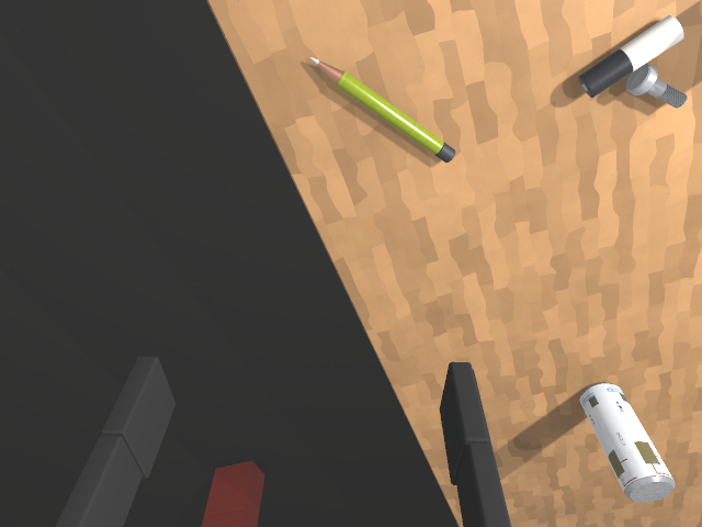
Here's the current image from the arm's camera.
Query: How far left or right of the fingertips is the battery at (632,56)?
Result: Right: 22.1 centimeters.
Query: How far left or right of the fingertips is the marker at (387,111)?
Result: Right: 3.7 centimeters.
Query: How far left or right of the fingertips is the bolt at (654,87)?
Result: Right: 24.8 centimeters.
Query: How far left or right of the fingertips is point (502,235)?
Result: Right: 16.2 centimeters.
Query: How far left or right of the fingertips is point (382,71)?
Result: Right: 3.2 centimeters.
Query: How far left or right of the fingertips is point (497,115)?
Result: Right: 13.3 centimeters.
Query: How far ahead of the fingertips, in the direction they point, is the battery at (632,56)?
Result: 29.8 centimeters.
Query: if the hand moves 20 centimeters straight ahead, does it still fall short of the bolt at (654,87)
(Y/N)
Result: Y.
